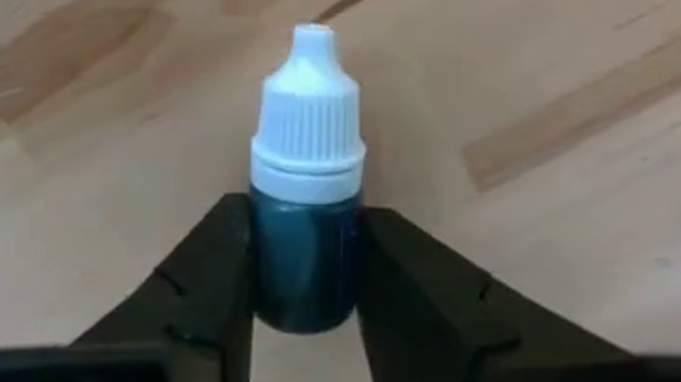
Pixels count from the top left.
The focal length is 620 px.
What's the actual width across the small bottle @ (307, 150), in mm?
17 millimetres
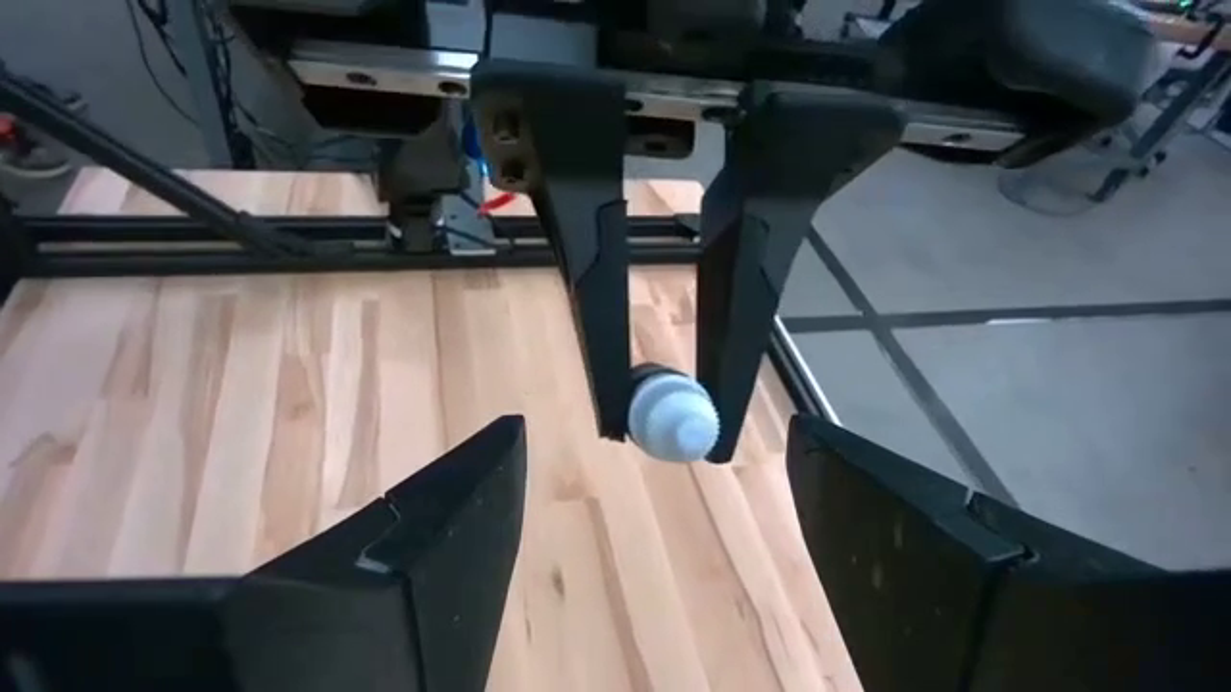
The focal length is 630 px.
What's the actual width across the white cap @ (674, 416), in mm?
17 millimetres
